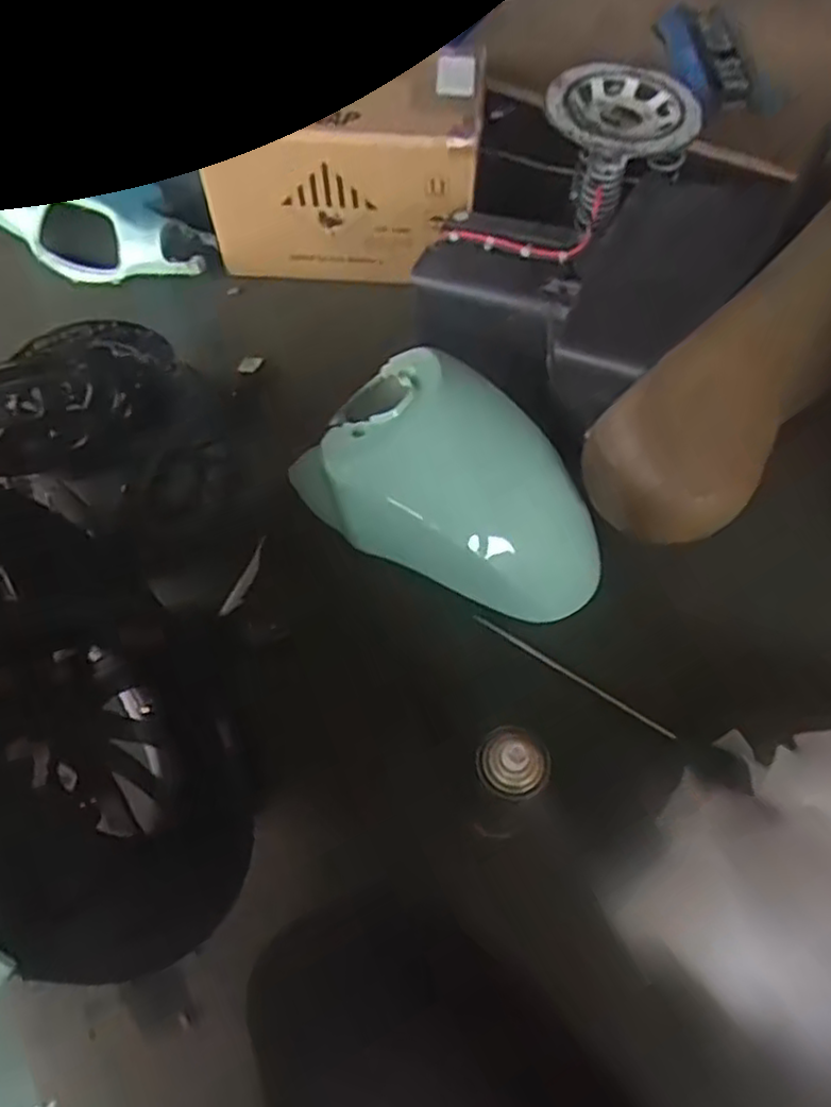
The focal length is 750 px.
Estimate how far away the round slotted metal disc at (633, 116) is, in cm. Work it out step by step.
Endpoints: (544, 98), (703, 124)
True span ≈ 20.4 cm
Apparent span = √((703 - 544)² + (124 - 98)²) = 161 px
Distance from the camera = focal length · true span / apparent span = 750 · 20.4 / 161 = 95.0 cm
